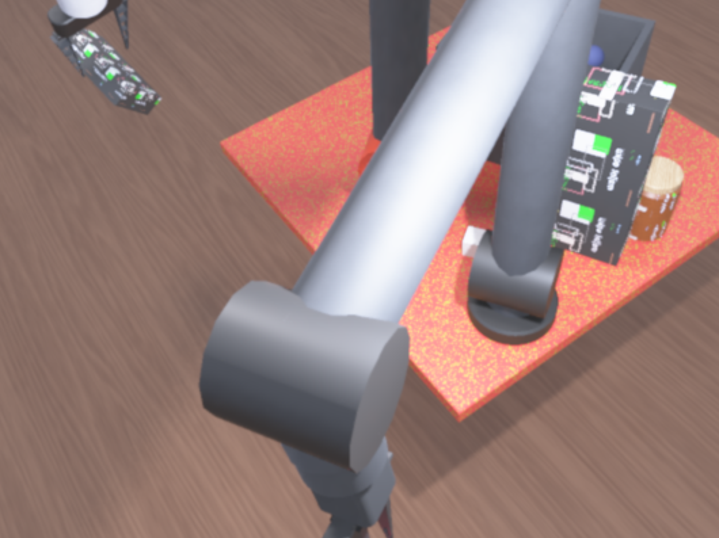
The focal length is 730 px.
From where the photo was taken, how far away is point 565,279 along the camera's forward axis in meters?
1.153

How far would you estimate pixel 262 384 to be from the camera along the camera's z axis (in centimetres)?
46.8

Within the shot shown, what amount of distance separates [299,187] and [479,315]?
1.443 ft

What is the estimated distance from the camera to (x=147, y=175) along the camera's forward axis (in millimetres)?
2322

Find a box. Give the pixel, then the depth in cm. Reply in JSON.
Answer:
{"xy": [113, 73], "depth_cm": 115.8}

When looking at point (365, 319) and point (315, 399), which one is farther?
point (365, 319)

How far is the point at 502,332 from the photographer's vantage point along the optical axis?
1066mm

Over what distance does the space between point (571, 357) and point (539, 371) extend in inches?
3.64

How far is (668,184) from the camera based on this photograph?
109.0 centimetres

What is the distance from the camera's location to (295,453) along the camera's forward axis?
0.524 metres

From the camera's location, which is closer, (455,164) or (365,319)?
(365,319)

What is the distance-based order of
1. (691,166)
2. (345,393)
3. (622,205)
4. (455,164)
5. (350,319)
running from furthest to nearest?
(691,166)
(622,205)
(455,164)
(350,319)
(345,393)

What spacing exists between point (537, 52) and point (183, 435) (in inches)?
55.30

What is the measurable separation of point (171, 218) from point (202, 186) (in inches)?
5.99

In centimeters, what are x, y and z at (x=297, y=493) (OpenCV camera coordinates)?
(-13.9, 50.6, 163.3)

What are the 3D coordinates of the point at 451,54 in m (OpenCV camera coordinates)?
(0.073, -0.170, 0.576)

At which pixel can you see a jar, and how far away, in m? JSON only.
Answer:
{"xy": [657, 199], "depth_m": 1.102}

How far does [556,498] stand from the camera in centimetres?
157.6

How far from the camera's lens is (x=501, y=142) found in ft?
4.201
